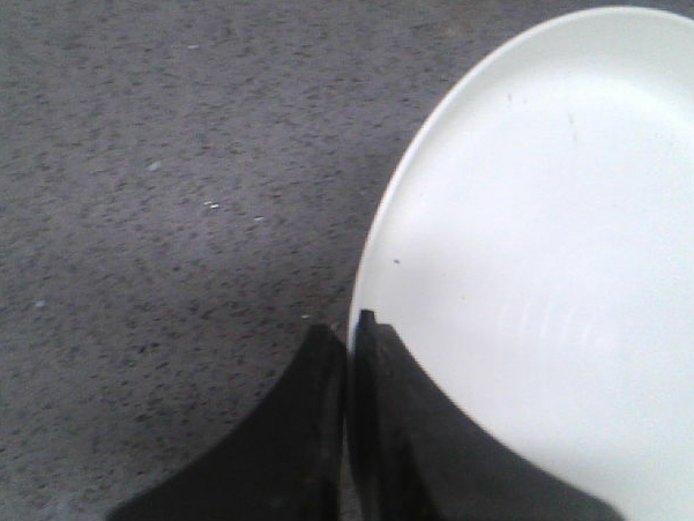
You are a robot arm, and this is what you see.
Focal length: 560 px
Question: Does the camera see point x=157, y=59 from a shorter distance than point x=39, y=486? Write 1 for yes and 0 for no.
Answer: 0

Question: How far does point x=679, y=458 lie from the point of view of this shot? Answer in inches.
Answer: 7

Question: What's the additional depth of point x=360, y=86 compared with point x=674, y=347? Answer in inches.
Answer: 5

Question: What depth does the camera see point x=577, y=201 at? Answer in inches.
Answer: 7

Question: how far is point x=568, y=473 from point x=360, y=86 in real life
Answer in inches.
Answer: 9

